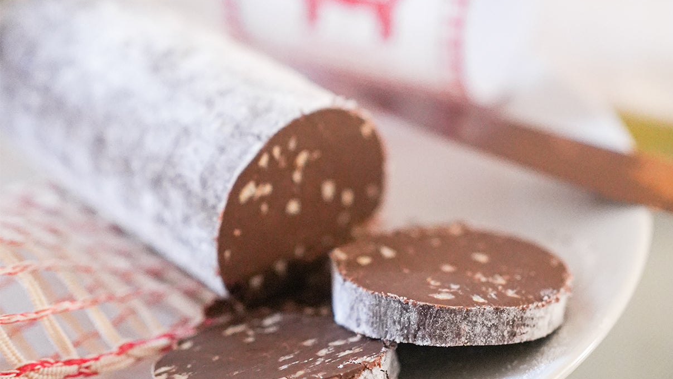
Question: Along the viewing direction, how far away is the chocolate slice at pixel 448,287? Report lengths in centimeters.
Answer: 30.4

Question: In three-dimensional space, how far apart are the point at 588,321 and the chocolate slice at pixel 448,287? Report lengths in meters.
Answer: 0.031

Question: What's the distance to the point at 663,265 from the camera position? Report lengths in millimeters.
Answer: 373

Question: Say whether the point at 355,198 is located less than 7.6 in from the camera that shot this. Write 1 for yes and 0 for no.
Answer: 0

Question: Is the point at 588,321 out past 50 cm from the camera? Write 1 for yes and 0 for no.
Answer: 0

